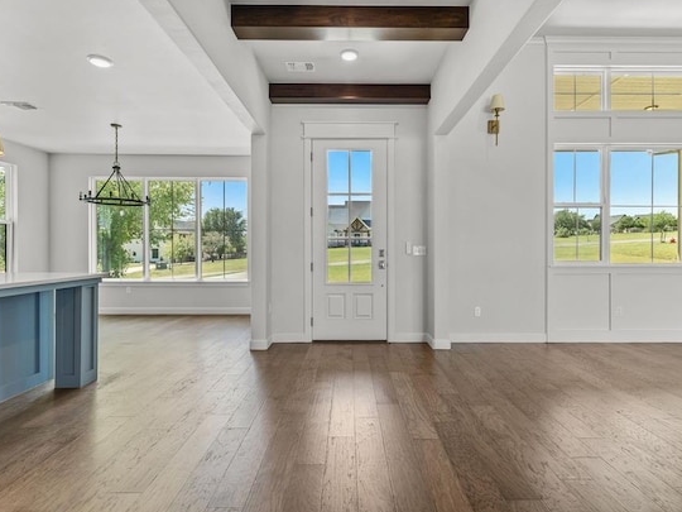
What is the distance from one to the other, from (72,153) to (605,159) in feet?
27.7

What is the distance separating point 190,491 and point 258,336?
2910 millimetres

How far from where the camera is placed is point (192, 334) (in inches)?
236

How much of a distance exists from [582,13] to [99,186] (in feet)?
25.8

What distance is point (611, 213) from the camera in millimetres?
5179

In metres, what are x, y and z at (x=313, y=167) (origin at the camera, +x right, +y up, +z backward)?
(-0.33, 1.08, -5.28)

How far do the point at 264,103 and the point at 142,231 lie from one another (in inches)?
175

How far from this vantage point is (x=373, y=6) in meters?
3.39

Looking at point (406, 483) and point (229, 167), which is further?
point (229, 167)

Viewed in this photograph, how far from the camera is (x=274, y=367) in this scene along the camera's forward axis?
4.15m

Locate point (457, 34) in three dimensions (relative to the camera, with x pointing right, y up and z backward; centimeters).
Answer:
(94, 178, -347)

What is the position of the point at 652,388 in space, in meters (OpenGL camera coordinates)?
(2.49, -1.06, -3.43)

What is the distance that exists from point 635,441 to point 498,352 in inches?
84.5

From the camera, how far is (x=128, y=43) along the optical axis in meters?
3.77

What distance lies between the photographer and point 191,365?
430 centimetres

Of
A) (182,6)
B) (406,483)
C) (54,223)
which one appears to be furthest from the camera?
(54,223)

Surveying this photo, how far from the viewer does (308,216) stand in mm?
5252

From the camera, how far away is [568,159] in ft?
16.9

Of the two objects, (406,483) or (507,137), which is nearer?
(406,483)

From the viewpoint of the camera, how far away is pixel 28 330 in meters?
3.49

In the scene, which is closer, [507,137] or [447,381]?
[447,381]

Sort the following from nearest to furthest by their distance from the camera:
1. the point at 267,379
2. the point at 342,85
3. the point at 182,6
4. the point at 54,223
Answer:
1. the point at 182,6
2. the point at 267,379
3. the point at 342,85
4. the point at 54,223

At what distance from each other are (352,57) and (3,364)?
385 cm
